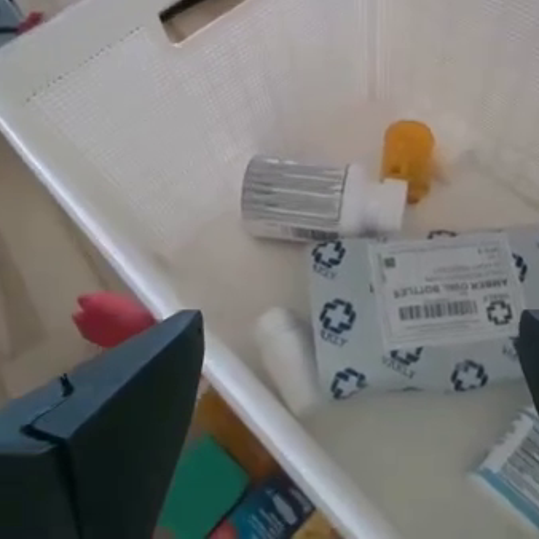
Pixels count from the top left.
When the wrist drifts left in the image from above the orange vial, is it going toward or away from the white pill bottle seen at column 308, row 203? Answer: toward
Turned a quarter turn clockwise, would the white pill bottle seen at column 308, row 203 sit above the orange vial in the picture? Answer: yes
